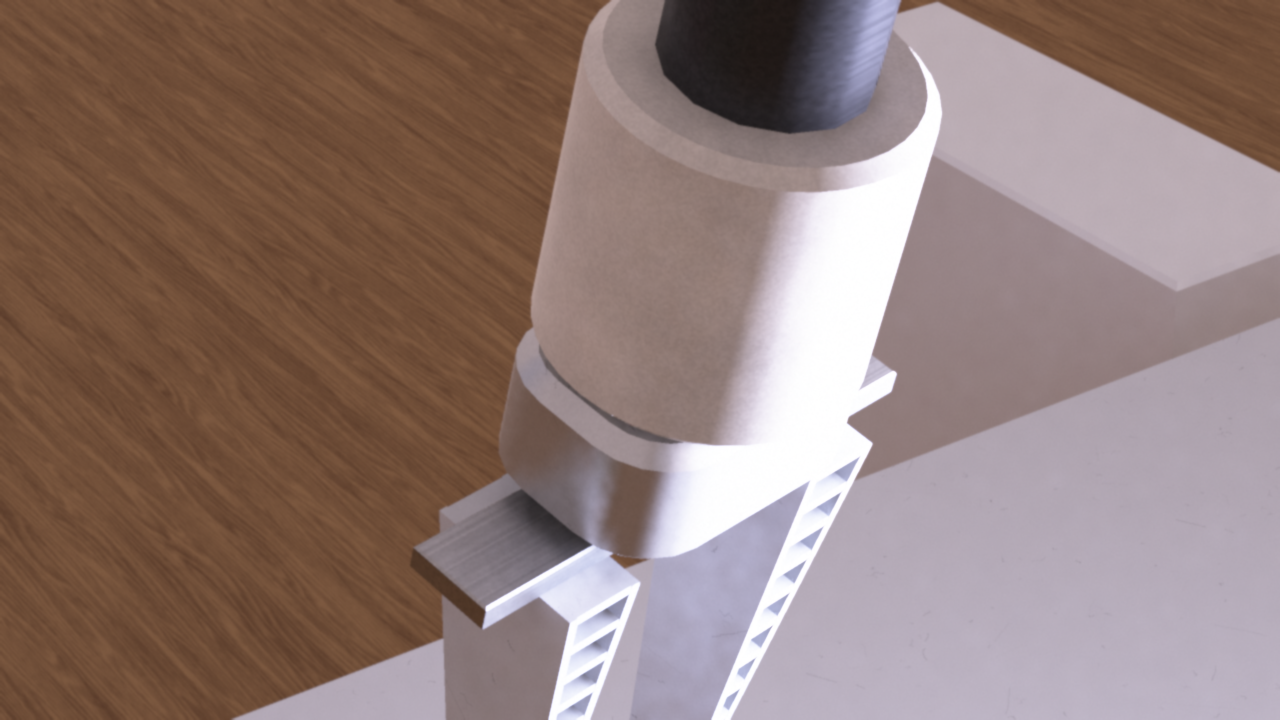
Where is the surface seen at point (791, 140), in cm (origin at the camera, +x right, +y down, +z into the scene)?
(2.6, -3.8, 53.3)

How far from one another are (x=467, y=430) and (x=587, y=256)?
7.593 ft

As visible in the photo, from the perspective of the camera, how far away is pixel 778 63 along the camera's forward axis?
1.721ft

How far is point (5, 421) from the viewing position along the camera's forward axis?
9.505 feet

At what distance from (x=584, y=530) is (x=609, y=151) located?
81 millimetres

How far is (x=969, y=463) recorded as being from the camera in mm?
1480

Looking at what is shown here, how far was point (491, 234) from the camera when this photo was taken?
126.36 inches

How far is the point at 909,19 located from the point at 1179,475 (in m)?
0.846

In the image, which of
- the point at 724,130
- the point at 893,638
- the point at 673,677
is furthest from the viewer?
the point at 893,638

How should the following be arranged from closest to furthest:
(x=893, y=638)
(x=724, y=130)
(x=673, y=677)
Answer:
1. (x=724, y=130)
2. (x=673, y=677)
3. (x=893, y=638)

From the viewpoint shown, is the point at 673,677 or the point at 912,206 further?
the point at 673,677

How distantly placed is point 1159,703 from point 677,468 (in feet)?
2.557

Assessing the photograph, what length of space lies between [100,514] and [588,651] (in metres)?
2.199

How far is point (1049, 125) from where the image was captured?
208.8 centimetres

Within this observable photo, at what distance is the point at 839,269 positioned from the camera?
0.543m

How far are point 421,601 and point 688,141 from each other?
2.109 m

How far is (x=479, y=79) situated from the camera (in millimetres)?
3555

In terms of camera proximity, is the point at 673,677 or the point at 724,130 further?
the point at 673,677

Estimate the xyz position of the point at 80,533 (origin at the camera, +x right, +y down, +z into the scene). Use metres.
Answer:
(-0.495, 0.154, 2.722)

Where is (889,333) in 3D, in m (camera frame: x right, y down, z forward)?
(0.176, -0.019, 2.171)

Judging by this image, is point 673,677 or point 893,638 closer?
point 673,677

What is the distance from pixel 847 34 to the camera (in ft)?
1.717

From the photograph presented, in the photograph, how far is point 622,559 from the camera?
266.2cm
